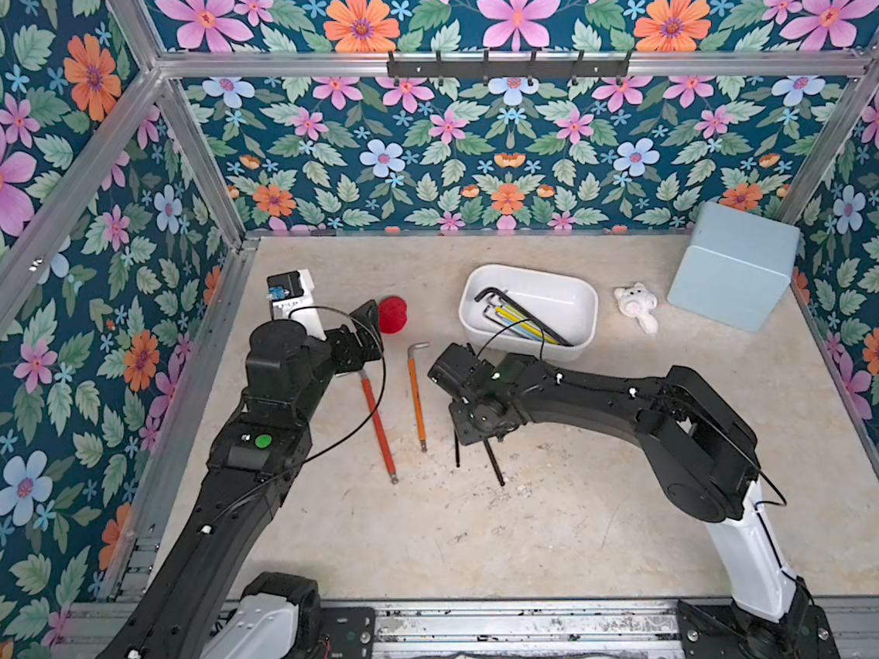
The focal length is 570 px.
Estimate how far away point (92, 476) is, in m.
0.838
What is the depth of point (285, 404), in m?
0.572
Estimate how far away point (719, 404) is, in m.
0.563
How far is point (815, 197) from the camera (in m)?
1.144
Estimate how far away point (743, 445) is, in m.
0.556
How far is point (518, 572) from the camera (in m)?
0.810
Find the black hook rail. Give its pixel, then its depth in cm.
(436, 67), 93.9 cm
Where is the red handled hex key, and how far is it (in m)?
(377, 416), 0.954 m
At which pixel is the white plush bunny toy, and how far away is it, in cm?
(636, 302), 106.3 cm
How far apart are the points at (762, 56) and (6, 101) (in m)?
1.097
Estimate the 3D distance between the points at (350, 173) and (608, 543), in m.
0.824
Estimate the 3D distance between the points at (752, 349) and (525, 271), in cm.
44.5
